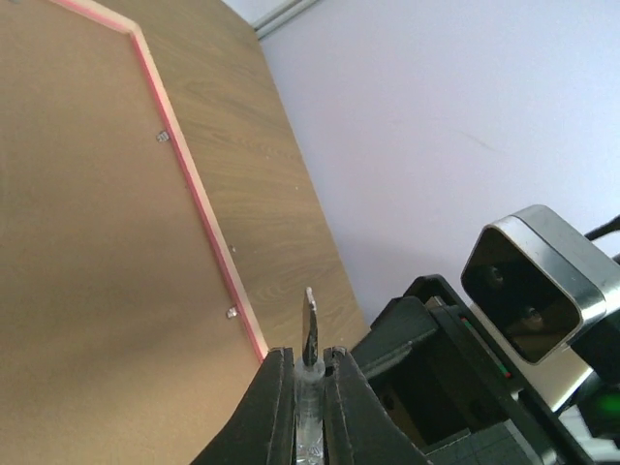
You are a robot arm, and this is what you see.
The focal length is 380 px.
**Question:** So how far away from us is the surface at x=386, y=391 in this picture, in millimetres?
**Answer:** 190 millimetres, roughly.

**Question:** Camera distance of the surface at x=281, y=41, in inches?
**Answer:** I'd say 31.3 inches.

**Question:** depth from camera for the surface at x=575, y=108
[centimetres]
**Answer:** Depth: 59.8 centimetres.

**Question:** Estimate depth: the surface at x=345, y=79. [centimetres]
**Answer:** 74.4 centimetres.

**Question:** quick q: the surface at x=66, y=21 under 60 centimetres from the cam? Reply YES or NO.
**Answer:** YES

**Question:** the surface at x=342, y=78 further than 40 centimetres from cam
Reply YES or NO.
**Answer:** YES

